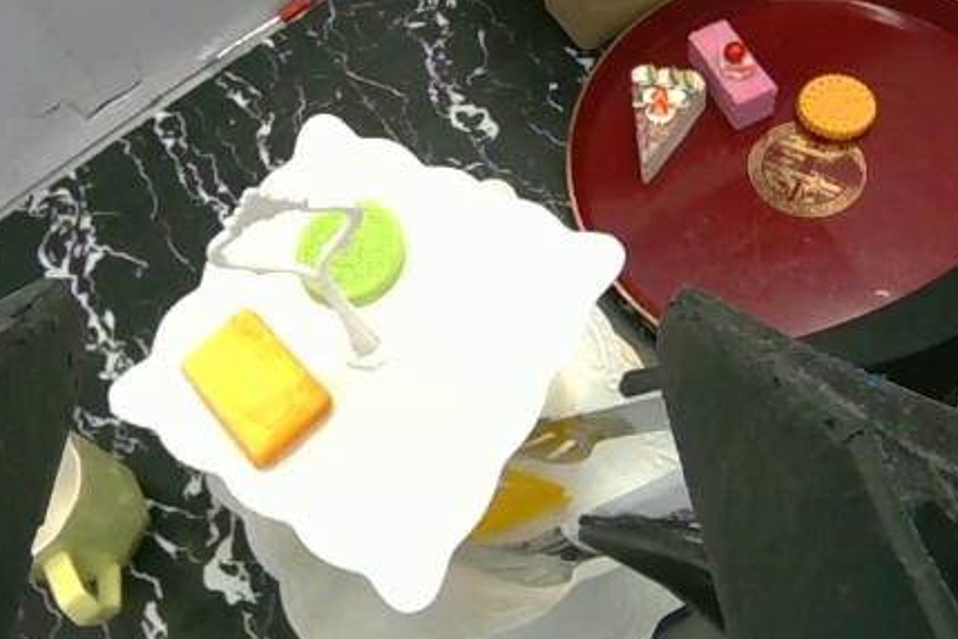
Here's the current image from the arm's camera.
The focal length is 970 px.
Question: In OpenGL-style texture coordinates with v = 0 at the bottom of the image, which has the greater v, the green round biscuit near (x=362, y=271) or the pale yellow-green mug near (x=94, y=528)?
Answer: the green round biscuit

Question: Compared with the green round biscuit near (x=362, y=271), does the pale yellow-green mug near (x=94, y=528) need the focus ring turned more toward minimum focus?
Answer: no

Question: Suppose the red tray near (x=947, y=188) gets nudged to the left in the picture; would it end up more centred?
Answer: yes

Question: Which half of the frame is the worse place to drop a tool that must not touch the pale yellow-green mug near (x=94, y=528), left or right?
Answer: left

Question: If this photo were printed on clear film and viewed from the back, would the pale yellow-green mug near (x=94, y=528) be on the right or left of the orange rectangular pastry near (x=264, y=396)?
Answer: right

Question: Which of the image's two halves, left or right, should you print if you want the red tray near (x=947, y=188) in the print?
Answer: right

